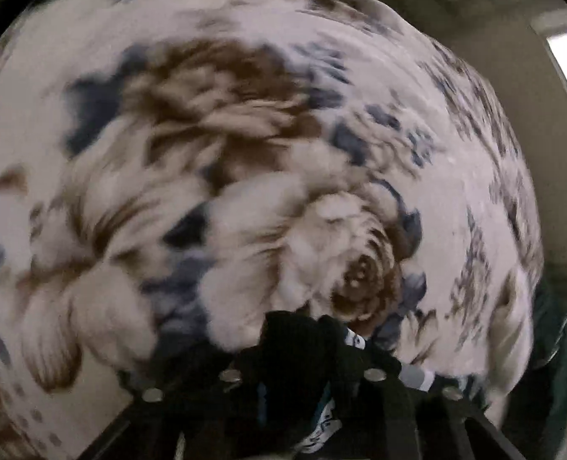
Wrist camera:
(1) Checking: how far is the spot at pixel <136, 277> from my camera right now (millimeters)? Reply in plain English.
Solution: The spot at pixel <136, 277> is at a depth of 125 mm.
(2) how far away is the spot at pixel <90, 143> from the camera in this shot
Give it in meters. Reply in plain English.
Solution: Measured from the camera, the spot at pixel <90, 143> is 0.120 m away.
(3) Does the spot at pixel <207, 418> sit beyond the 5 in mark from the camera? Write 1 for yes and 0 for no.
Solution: 0
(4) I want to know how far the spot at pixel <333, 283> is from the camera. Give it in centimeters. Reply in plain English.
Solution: The depth of the spot at pixel <333, 283> is 17.9 cm.
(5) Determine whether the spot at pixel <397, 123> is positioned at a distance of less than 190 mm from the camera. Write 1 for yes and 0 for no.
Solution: 0
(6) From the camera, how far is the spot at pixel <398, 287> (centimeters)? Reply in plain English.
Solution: The spot at pixel <398, 287> lies at roughly 21.4 cm from the camera.
